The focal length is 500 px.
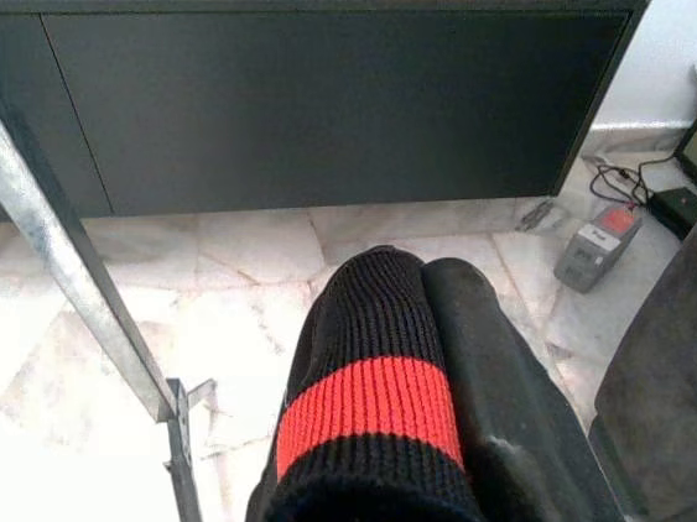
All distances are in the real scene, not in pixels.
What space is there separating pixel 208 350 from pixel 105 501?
10.98 inches

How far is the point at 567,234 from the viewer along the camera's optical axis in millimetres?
1156

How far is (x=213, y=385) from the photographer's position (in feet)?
2.81

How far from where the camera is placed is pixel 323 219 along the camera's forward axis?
3.791 ft

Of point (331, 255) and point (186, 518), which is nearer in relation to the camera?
point (186, 518)

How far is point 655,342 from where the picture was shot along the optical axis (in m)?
0.64

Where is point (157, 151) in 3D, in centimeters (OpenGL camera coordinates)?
(-27.6, 15.9, -71.3)

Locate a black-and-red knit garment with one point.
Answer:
(367, 412)

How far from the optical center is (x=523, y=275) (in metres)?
1.06

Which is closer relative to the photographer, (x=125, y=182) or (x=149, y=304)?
(x=125, y=182)

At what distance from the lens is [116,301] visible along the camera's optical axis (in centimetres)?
29.1

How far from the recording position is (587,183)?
1.29 metres

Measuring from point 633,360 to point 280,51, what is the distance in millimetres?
624

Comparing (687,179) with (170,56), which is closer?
(170,56)

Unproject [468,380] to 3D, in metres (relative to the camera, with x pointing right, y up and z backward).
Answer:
(0.015, -0.015, -0.063)

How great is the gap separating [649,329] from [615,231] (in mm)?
391

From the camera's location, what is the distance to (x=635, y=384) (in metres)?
0.68

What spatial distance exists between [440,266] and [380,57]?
63.5cm
